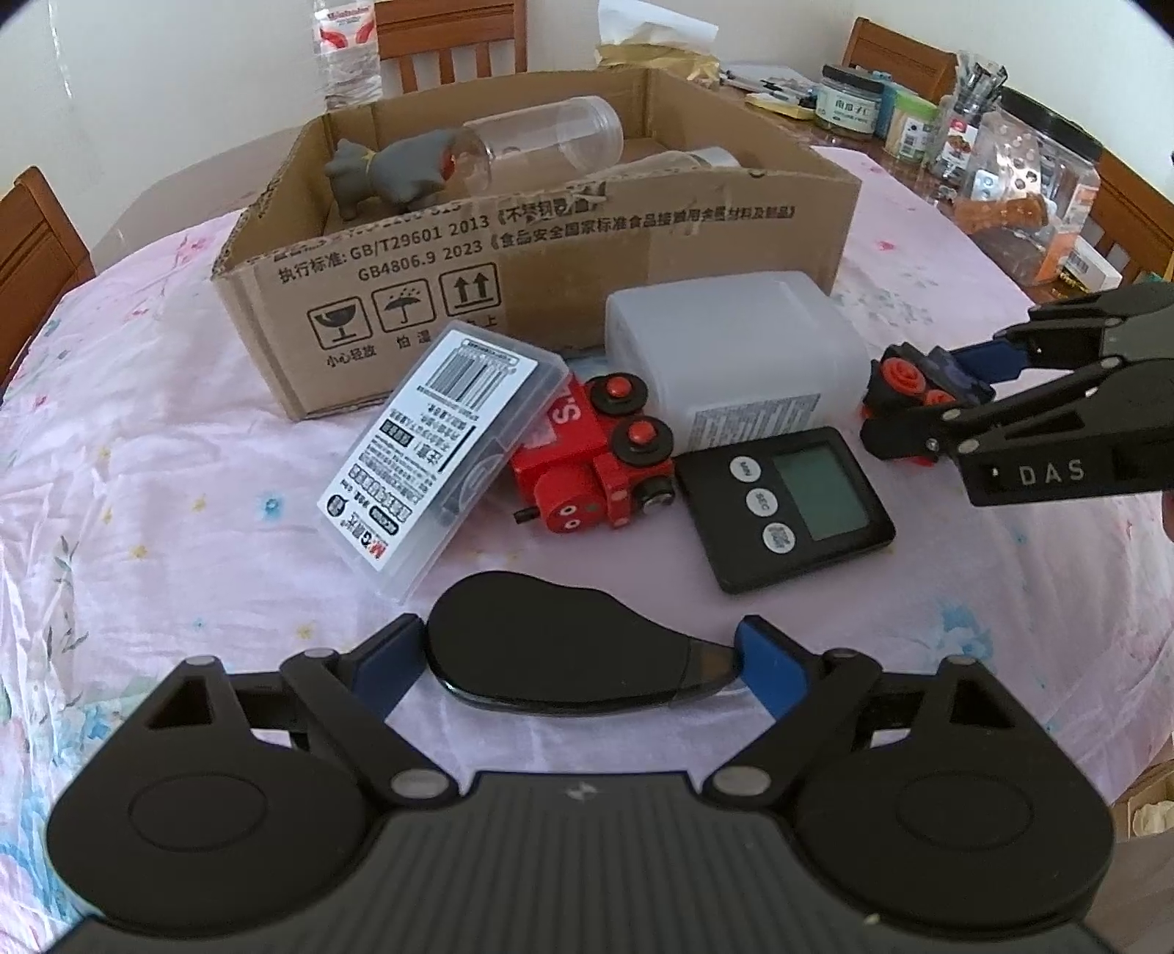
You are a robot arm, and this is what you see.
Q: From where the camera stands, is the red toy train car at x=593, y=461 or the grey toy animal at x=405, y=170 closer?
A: the red toy train car
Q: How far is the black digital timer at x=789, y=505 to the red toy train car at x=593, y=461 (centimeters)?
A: 6.7 centimeters
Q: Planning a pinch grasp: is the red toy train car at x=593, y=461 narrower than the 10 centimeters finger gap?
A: yes
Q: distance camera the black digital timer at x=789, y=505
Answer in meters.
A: 0.172 meters
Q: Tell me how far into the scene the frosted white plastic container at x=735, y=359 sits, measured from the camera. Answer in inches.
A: 6.6 inches
